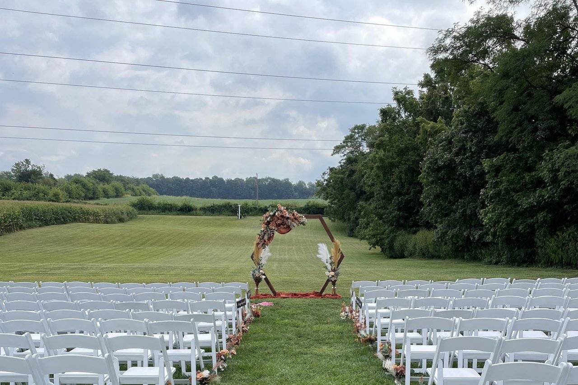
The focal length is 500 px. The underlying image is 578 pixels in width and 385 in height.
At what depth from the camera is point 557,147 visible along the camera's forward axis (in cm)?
2162

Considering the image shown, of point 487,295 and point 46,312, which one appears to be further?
point 487,295

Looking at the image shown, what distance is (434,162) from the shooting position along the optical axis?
1217 inches

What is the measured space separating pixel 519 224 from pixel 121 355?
22.1 m

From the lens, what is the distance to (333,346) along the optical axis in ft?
27.2

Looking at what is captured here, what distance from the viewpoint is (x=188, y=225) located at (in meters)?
66.2

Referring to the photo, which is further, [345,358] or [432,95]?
[432,95]

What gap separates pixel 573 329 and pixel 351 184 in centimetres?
5974

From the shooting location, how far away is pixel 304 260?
111ft

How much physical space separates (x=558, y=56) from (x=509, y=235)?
8865mm

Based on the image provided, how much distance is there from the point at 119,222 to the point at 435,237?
141 ft

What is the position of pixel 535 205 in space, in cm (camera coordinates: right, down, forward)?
(1113, 59, 2273)

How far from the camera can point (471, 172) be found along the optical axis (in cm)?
2856

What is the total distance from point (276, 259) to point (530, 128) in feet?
59.7

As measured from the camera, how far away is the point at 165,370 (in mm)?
5883

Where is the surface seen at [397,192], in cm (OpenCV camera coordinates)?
(856, 0, 3981)

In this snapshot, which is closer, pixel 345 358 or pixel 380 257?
pixel 345 358

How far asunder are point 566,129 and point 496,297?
59.4ft

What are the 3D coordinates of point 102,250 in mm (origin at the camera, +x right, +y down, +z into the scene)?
(-14616, 4524, 39375)

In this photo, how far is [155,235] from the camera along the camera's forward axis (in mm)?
52562

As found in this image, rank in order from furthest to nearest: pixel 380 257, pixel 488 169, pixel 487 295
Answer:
pixel 380 257
pixel 488 169
pixel 487 295

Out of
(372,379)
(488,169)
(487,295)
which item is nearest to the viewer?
(372,379)

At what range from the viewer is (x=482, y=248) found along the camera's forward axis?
1134 inches
